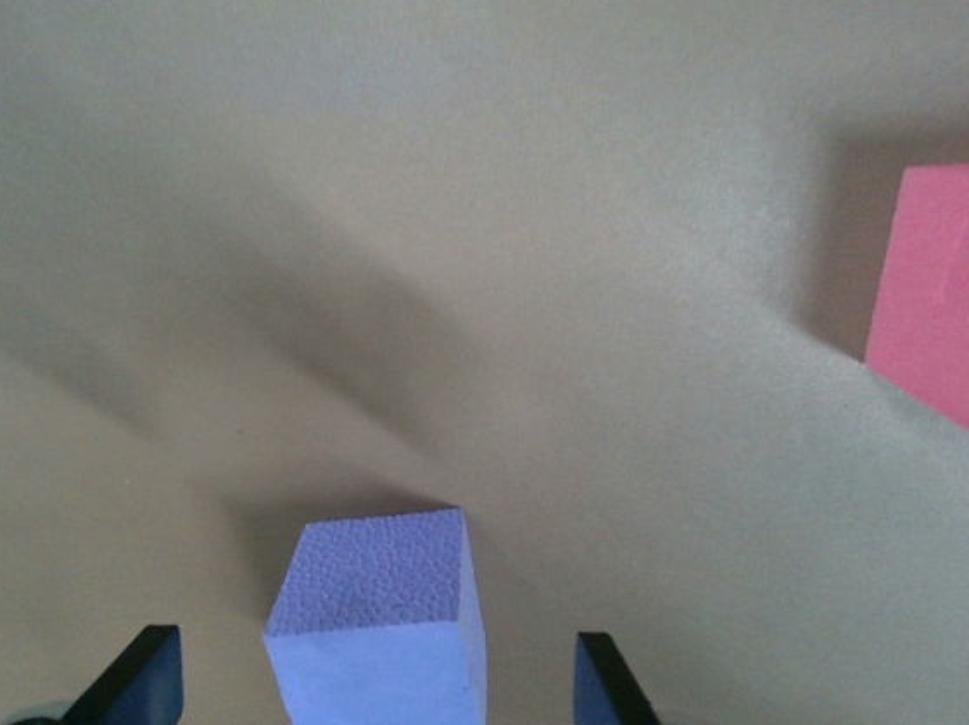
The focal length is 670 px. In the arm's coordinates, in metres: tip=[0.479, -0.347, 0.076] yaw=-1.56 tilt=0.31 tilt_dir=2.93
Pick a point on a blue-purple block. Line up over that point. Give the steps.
Blue-purple block: at (375, 636)
Spot straight below the gripper: (408, 493)
Offset right in the picture ≈ -0.005 m
Offset up in the picture ≈ -0.015 m
Picture right, in the arm's axes = (cos(yaw), sin(yaw)) = (cos(-1.56), sin(-1.56)) = (0.011, -1.000)
Picture up, in the arm's axes = (-sin(yaw), cos(yaw)) = (1.000, 0.011)
Move = offset right × picture right + offset up × picture up = -0.005 × (0.011, -1.000) + (-0.015) × (1.000, 0.011) = (-0.015, 0.005) m
Goal = tip + move = (0.479, -0.347) + (-0.015, 0.005) = (0.464, -0.342) m
Length of the move = √((-0.015)² + 0.005²) = 0.016 m
Lined up already (within 0.02 m)? 0.016 < 0.02, so yes
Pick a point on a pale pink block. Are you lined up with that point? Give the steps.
Pale pink block: at (918, 347)
Spot straight below the gripper: (408, 493)
Offset right in the picture ≈ 0.147 m
Offset up in the picture ≈ 0.063 m
Picture right, in the arm's axes = (cos(yaw), sin(yaw)) = (cos(-1.56), sin(-1.56)) = (0.011, -1.000)
Picture up, in the arm's axes = (-sin(yaw), cos(yaw)) = (1.000, 0.011)
Move = offset right × picture right + offset up × picture up = 0.147 × (0.011, -1.000) + 0.063 × (1.000, 0.011) = (0.065, -0.146) m
Goal = tip + move = (0.479, -0.347) + (0.065, -0.146) = (0.544, -0.493) m
Length of the move = √(0.065² + (-0.146)²) = 0.160 m
Lined up (within 0.02 m)? 0.160 ≥ 0.02, so no
